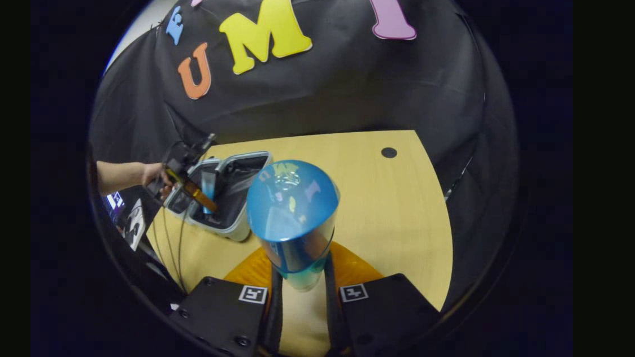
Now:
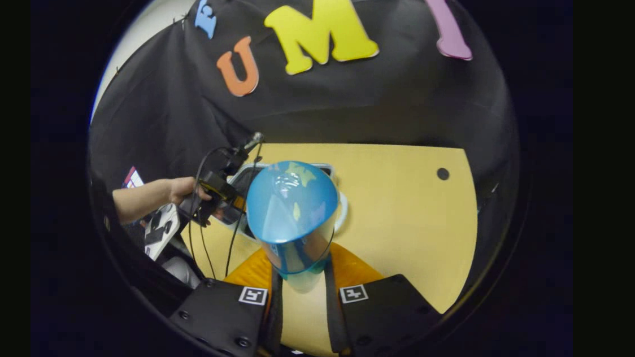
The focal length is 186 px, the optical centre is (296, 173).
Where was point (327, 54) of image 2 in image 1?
[267, 53]
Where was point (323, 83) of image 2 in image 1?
[264, 80]
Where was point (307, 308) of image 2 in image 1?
hidden
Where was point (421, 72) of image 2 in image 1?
[357, 59]
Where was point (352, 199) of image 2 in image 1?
hidden
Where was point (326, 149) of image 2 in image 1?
[270, 144]
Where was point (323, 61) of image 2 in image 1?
[264, 59]
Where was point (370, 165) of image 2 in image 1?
[313, 153]
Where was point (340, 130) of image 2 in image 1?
[285, 124]
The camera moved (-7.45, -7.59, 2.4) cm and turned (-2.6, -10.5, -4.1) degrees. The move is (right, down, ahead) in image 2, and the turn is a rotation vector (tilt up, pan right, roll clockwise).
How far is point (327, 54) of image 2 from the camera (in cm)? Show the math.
Same point in image 1: (267, 53)
Lens distortion: too large to triangulate
Estimated depth ≈ 53.2 cm
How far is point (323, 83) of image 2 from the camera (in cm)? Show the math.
Same point in image 1: (264, 80)
Lens distortion: too large to triangulate
Estimated depth ≈ 63.3 cm
